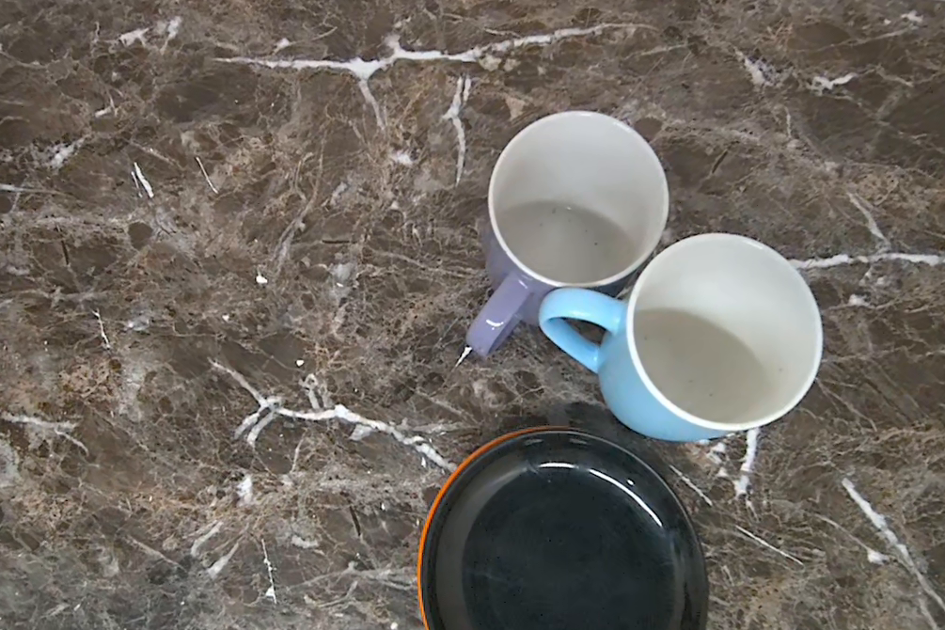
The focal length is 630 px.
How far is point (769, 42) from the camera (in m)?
0.410
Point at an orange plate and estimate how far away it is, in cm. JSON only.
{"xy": [424, 535], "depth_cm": 34.7}
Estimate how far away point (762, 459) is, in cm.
36.6
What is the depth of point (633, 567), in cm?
34.9
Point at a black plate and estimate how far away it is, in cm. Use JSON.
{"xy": [565, 582], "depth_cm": 35.1}
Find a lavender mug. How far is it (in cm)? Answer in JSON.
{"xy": [574, 202], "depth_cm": 37.5}
